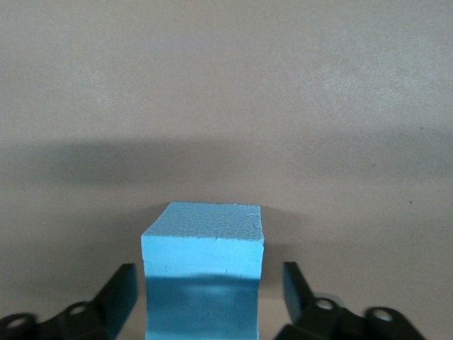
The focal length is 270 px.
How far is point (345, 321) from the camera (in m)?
0.10
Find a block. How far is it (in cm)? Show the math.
Pixel: (202, 249)
Edges: (144, 270), (260, 270)
Apparent size = 260 - 144 = 116 px
Real size ≈ 5.3 cm
Distance = focal length * real size / apparent size = 270 * 5.3 / 116 = 12.3 cm
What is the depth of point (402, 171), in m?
0.17
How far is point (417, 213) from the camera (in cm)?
17.4
